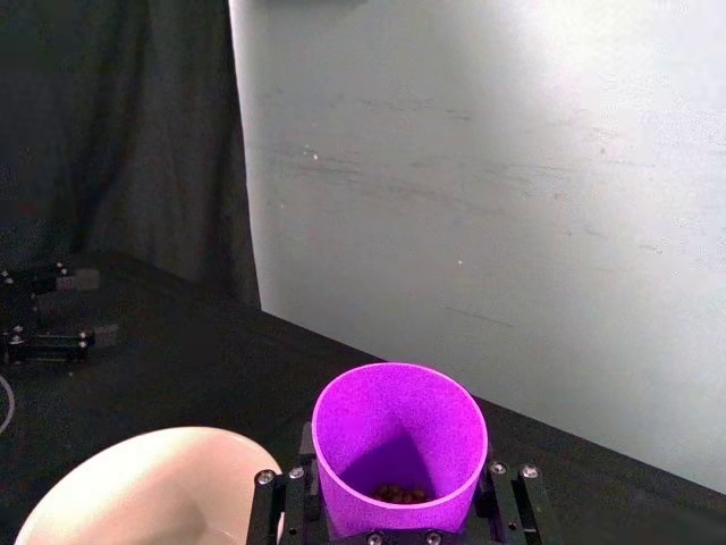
Looking at pixel (243,67) and pixel (706,26), the one further back is pixel (243,67).
Looking at pixel (197,294) and pixel (220,267), the one further back is pixel (220,267).
Looking at pixel (208,275) and pixel (504,287), the one further back is pixel (208,275).
Pixel (432,176) lies at roughly 749 millimetres from the camera.
A string stretched from pixel (243,67) to pixel (706,26) would measure 763 millimetres.
In the real scene, pixel (432,176) and pixel (208,275) are separated by 511 millimetres, point to point.
